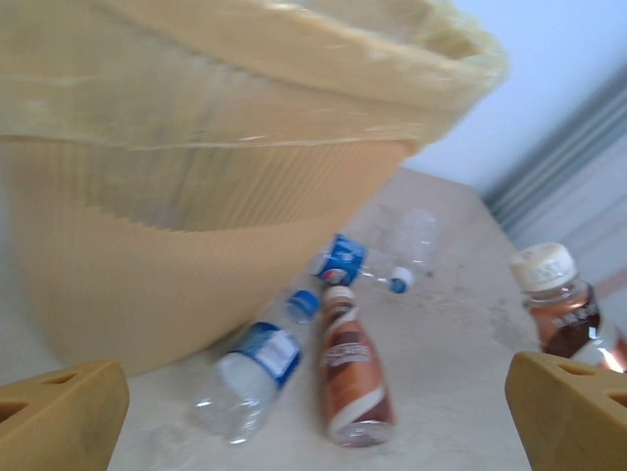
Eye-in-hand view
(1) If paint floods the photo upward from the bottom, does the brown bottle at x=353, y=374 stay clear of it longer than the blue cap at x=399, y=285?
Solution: No.
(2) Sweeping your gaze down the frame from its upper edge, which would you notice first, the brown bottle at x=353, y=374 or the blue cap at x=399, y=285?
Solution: The blue cap.
